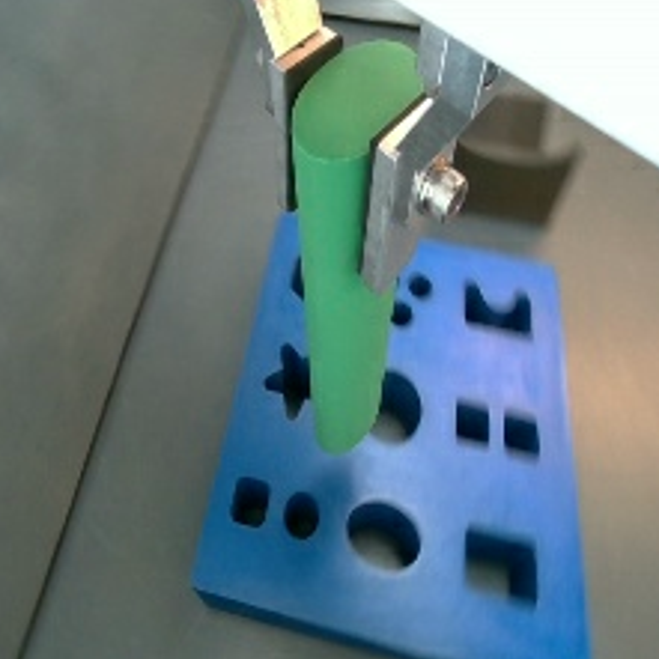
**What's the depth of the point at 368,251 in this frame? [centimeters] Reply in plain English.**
The distance between the lens and the point at 368,251 is 13 cm.

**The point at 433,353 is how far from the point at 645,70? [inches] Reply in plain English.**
The distance separating the point at 645,70 and the point at 433,353 is roughly 11 in.

